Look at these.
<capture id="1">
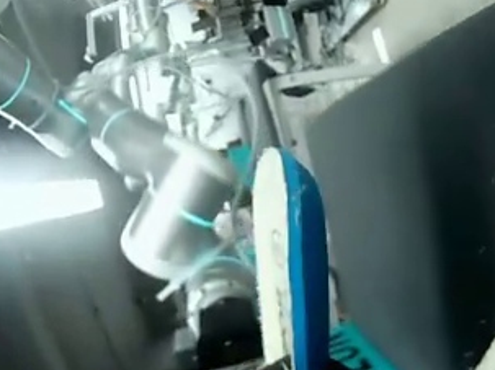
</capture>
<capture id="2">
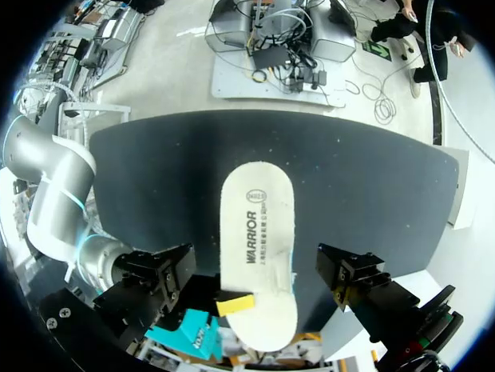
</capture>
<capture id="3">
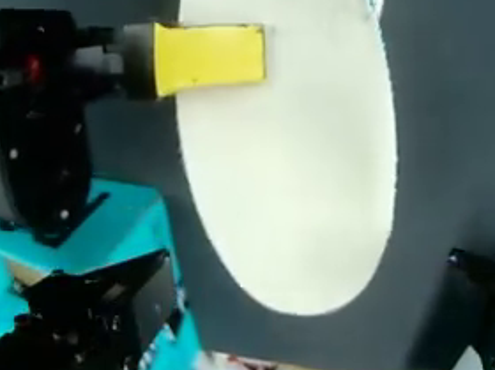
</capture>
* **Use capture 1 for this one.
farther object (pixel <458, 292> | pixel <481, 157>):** Pixel <458, 292>
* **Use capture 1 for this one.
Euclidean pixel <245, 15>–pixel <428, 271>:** 398 cm
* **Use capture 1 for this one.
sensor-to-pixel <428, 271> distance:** 28 cm
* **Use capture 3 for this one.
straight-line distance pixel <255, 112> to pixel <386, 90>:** 5 cm
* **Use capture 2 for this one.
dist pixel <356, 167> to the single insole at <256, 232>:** 24 cm
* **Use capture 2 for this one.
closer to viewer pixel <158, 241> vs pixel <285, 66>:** Pixel <158, 241>
